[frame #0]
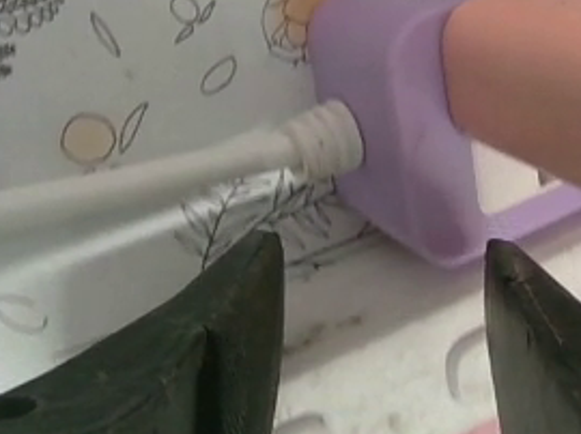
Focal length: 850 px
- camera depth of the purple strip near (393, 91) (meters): 0.14
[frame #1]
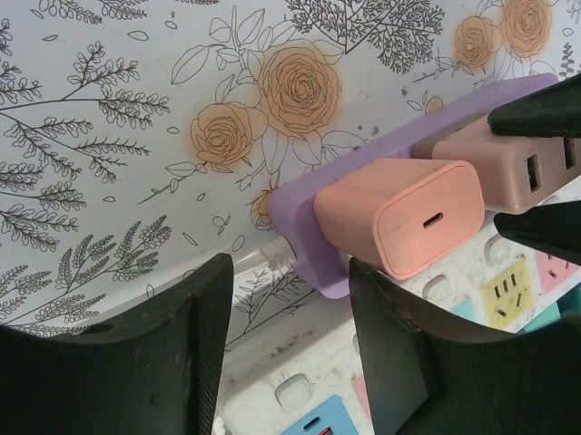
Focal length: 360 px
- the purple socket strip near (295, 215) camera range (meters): 0.14
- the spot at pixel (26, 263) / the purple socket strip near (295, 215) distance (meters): 0.11
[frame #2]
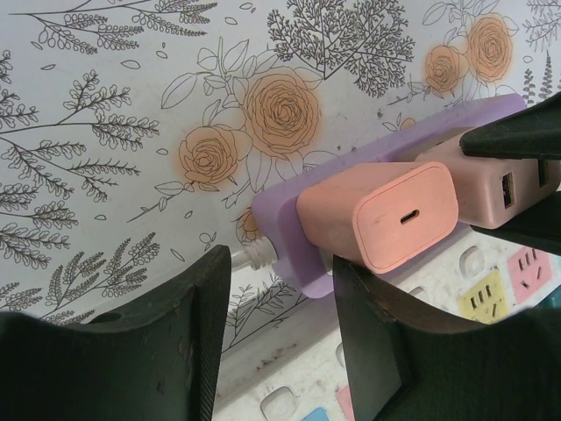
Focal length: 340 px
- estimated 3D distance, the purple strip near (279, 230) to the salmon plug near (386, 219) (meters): 0.05
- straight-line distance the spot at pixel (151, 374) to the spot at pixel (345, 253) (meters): 0.07
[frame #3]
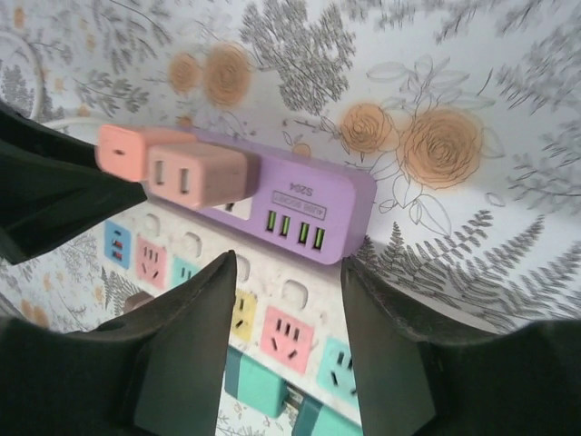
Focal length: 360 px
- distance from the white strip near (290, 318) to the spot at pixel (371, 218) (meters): 0.07
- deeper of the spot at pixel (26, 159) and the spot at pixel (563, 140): spot at pixel (26, 159)
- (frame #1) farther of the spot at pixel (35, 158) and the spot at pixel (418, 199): spot at pixel (35, 158)
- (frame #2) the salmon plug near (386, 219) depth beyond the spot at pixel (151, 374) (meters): 0.04
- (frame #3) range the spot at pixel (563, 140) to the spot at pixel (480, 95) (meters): 0.04
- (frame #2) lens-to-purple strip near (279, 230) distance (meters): 0.14
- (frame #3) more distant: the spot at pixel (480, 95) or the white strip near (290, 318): white strip near (290, 318)
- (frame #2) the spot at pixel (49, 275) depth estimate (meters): 0.14
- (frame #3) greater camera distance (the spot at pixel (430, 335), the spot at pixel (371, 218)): spot at pixel (371, 218)
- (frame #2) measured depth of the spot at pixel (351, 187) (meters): 0.12
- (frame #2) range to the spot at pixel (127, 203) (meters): 0.15
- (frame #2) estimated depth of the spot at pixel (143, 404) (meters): 0.07
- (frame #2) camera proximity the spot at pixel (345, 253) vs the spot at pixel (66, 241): spot at pixel (345, 253)
